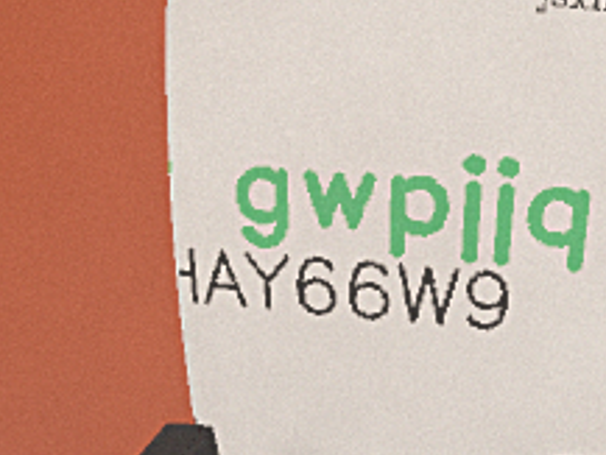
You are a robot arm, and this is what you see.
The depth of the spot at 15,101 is 153 millimetres.
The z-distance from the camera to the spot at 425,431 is 122 millimetres.
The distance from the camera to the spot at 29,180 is 158 millimetres.
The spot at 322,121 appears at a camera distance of 111 millimetres.
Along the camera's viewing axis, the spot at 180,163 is 120 millimetres out.
